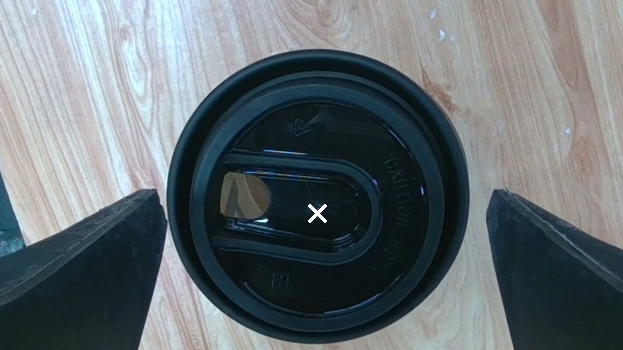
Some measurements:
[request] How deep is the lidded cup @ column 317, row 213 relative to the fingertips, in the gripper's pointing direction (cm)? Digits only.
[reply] 0.6
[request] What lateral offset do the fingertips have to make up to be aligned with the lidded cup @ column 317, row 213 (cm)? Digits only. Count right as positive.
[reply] -0.2
